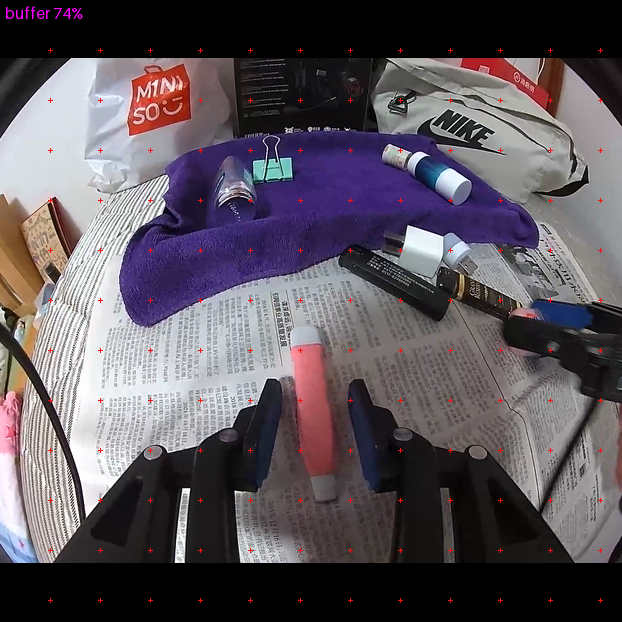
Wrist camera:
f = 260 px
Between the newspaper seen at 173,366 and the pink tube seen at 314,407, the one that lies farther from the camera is the newspaper.
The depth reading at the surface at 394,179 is 258 mm.
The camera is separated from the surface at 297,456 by 102 mm.
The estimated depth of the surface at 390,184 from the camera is 248 mm.
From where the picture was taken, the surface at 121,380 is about 121 mm away.
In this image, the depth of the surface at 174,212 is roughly 162 mm.
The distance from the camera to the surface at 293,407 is 118 mm.
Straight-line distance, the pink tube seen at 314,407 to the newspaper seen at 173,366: 85 mm.
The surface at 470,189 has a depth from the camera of 222 mm.
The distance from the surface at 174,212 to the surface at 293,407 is 161 mm.
